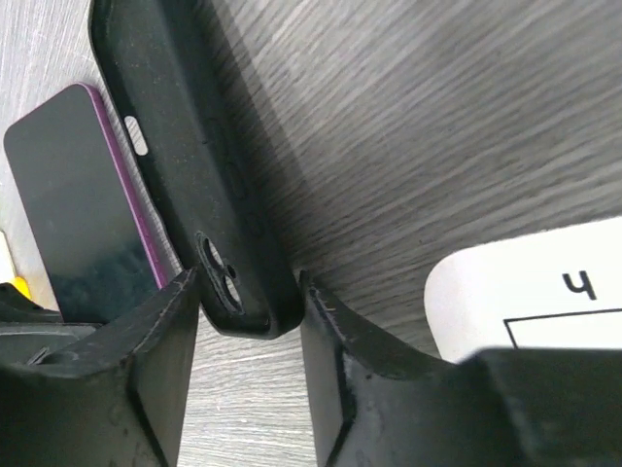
Prompt: Tell me the sideways distance I'd have to cover to line up with the case @ column 201, row 165. Give it in centimetres. Return JSON. Use signs: + is left.
Response: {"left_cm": 1.8}

Prompt: In the direction the fingers point, how far is the case @ column 201, row 165 ahead of the jaws, in centimetres? Return JSON.
Response: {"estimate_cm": 3.8}

